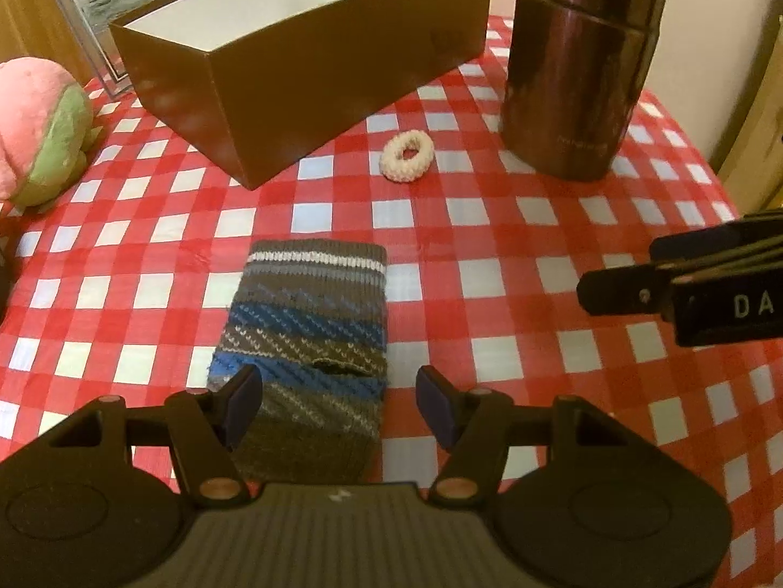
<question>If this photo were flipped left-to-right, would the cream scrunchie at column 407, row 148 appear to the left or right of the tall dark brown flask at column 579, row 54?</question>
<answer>right</answer>
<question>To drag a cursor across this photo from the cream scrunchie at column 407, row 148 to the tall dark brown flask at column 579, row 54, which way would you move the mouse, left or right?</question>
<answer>right</answer>
